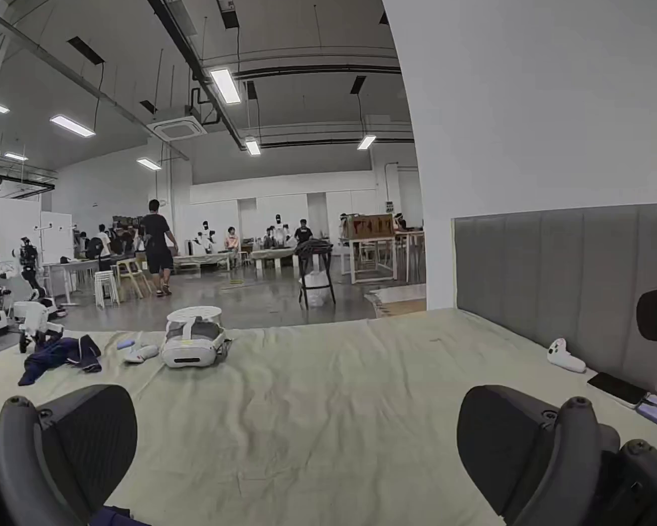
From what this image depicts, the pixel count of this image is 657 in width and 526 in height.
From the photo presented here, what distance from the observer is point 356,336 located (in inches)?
37.18

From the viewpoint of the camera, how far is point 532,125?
0.67 meters

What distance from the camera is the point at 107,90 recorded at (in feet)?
15.40

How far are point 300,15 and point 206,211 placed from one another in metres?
5.36

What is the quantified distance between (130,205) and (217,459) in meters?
8.42

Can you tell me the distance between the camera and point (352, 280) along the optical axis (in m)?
4.64

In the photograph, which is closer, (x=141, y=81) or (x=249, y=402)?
(x=249, y=402)

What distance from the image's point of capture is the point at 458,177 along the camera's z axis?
118.3 cm

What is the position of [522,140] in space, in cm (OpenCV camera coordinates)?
(63.5, -38.1, 73.2)

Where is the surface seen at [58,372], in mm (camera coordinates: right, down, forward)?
(-805, 346, 555)

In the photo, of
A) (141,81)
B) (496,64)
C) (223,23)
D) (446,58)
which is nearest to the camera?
(496,64)

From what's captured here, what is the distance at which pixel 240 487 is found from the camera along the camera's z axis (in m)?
0.32

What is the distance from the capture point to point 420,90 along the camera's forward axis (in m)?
1.38

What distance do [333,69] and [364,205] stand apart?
3831 mm

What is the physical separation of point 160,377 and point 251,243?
6.77 meters

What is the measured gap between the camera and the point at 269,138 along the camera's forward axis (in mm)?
7720

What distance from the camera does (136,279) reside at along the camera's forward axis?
4.59 m

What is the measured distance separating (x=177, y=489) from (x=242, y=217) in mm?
7396

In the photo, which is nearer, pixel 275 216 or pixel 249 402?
pixel 249 402

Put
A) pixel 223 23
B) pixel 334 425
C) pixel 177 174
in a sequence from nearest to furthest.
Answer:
pixel 334 425, pixel 223 23, pixel 177 174

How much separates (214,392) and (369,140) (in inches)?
319.07

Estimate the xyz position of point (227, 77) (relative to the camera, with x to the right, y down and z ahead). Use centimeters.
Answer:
(-152.3, -294.5, 367.9)

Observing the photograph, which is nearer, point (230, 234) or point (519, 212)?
point (519, 212)
